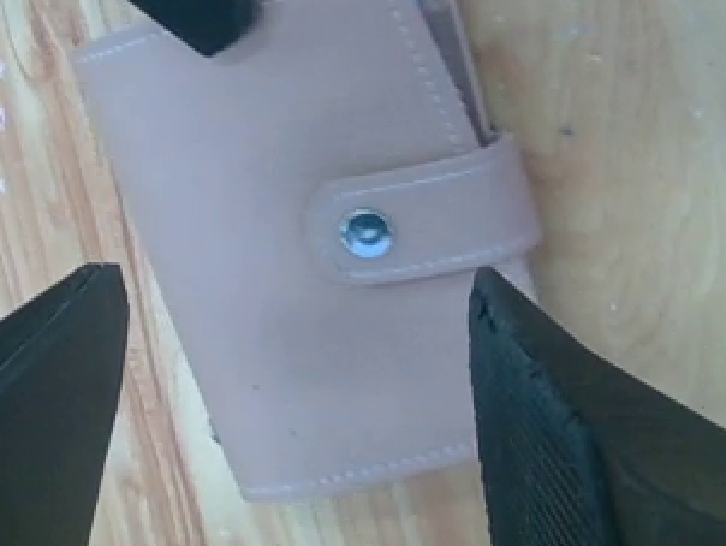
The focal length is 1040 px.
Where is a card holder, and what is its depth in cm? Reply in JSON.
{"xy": [311, 159], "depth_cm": 18.7}
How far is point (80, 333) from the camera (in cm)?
12.5
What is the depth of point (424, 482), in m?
0.230
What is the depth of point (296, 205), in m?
0.190
